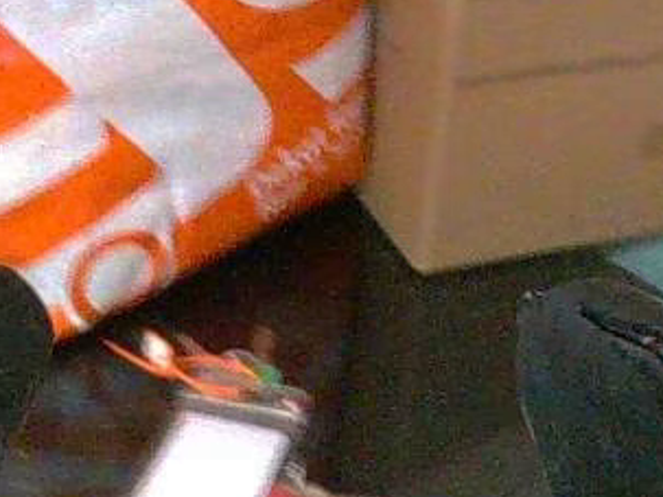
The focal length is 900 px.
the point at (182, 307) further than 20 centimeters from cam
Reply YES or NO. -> YES.
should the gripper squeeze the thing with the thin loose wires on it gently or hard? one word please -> gently
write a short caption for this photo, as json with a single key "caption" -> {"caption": "a blurry view of an orange and white printed bag or package beside a brown box on a dark surface"}
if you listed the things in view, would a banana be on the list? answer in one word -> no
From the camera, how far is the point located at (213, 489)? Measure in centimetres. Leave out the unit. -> 38.1
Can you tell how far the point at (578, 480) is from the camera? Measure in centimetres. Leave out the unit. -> 9.2
